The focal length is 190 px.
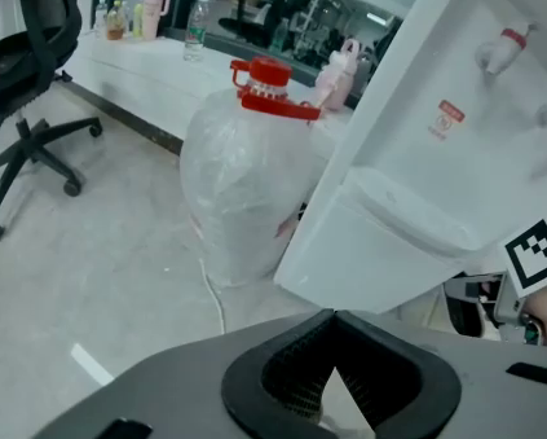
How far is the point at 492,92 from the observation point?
3.95 inches

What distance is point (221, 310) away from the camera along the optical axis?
51.6 centimetres

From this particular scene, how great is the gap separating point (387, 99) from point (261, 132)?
0.165 meters

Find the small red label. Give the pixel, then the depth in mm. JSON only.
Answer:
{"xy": [450, 119], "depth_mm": 147}

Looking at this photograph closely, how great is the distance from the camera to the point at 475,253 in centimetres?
19.5

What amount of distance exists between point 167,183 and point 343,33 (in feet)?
3.147

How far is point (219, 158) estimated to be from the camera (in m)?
0.272

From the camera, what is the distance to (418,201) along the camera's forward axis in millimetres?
221

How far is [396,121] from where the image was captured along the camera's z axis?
0.602 feet

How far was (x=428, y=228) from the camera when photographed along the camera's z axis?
196 millimetres

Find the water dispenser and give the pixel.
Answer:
(409, 163)

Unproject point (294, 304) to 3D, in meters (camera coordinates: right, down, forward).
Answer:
(0.052, 0.250, 0.550)

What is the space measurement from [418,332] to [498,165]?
250mm

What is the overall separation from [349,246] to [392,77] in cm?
26.3

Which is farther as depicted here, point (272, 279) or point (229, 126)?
point (272, 279)

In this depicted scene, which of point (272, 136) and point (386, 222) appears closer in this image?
point (386, 222)

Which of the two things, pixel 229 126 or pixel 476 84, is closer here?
pixel 476 84

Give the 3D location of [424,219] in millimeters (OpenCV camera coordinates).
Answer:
(194, 1, 204)

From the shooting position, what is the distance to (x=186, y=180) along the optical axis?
1.081 ft
